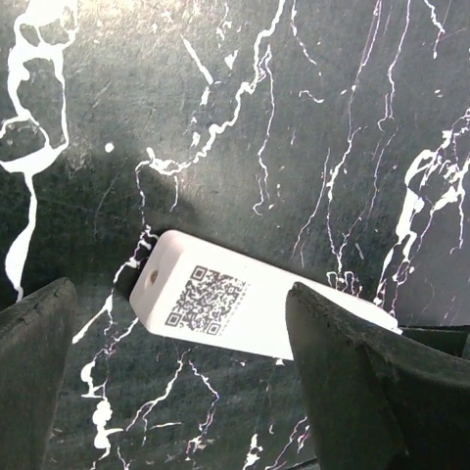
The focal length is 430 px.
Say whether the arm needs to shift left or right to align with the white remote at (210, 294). right
